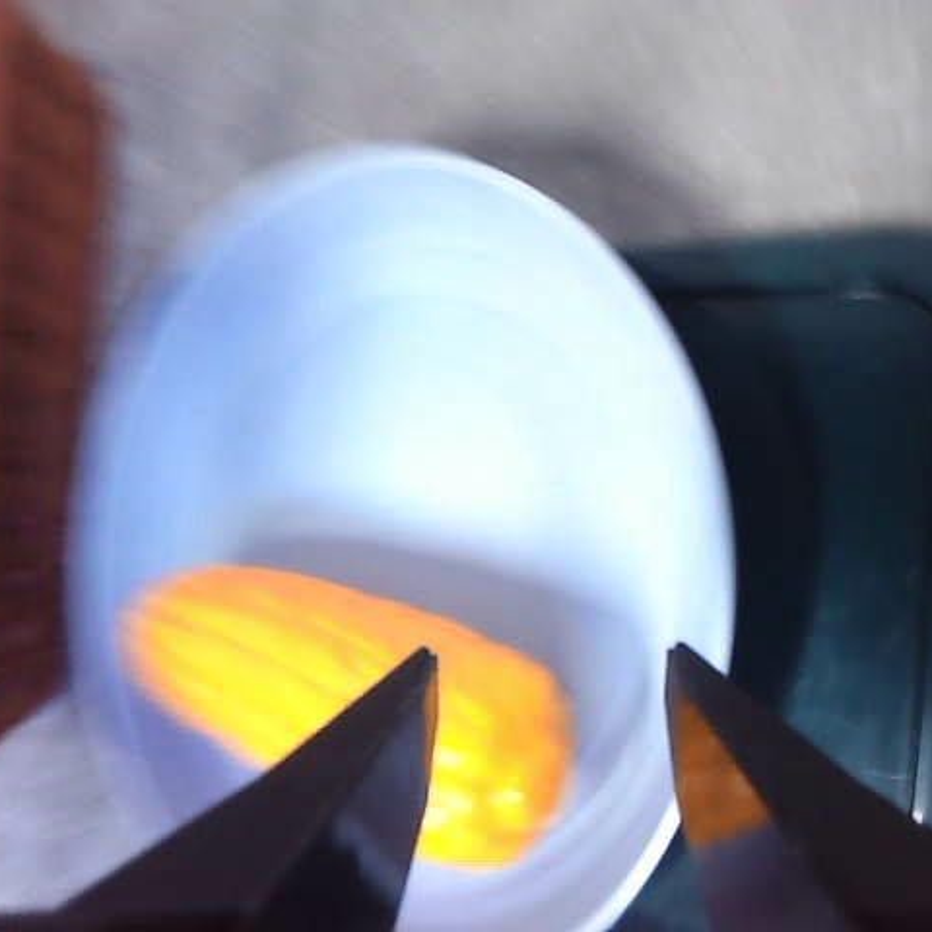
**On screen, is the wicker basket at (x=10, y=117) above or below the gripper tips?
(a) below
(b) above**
b

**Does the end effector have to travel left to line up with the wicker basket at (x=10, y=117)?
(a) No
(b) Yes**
b

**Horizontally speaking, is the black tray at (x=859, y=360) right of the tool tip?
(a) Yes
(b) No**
a

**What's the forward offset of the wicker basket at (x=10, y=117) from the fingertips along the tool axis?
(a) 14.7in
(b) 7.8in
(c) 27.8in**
b

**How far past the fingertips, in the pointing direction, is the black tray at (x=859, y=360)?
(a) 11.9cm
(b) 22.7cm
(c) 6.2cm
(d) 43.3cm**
c

